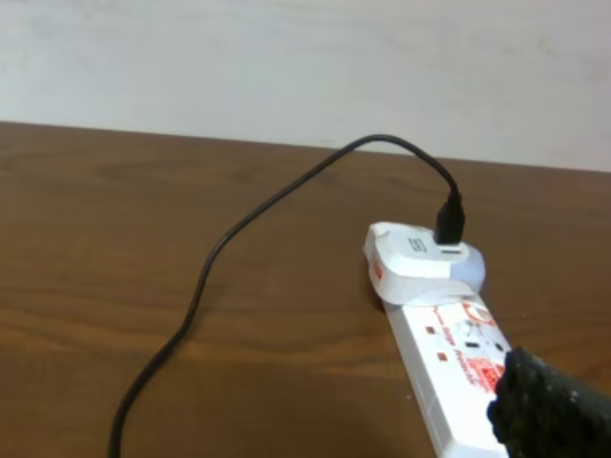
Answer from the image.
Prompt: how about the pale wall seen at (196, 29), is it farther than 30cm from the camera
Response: yep

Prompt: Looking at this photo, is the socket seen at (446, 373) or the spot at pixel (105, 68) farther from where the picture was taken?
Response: the spot at pixel (105, 68)

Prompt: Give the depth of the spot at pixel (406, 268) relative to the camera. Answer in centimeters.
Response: 34.1cm

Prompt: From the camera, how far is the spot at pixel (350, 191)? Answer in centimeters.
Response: 53.6cm

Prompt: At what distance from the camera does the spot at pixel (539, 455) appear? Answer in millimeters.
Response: 90mm

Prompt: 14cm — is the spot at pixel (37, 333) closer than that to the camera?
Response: nope

